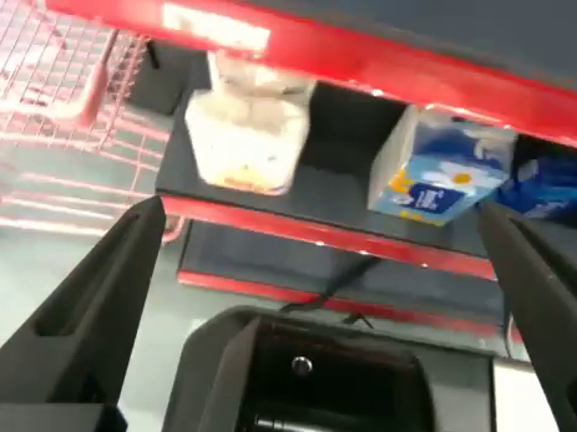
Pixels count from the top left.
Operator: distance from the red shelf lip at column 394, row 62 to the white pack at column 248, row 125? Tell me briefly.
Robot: Close to 29.1cm.
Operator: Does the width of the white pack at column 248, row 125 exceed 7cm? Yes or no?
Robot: yes
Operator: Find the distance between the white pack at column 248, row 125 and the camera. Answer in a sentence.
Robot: It's roughly 54.5cm from the lens.
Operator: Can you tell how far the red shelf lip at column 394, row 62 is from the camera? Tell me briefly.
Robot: Maybe 28.5cm.
